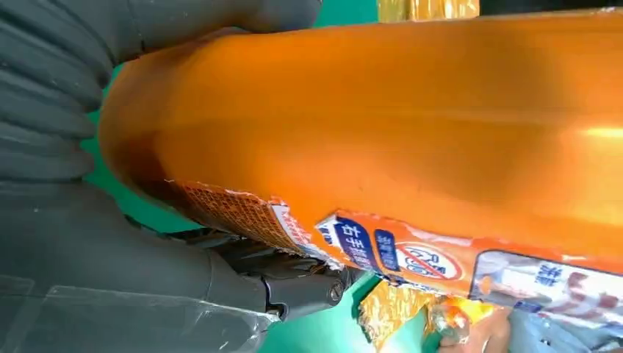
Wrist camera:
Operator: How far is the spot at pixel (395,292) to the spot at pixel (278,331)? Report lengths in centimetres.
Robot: 17.6 centimetres
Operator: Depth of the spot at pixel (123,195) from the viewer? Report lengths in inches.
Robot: 7.9 inches
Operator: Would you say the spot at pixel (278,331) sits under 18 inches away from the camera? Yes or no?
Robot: yes
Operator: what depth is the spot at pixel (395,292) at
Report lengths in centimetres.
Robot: 42.4 centimetres
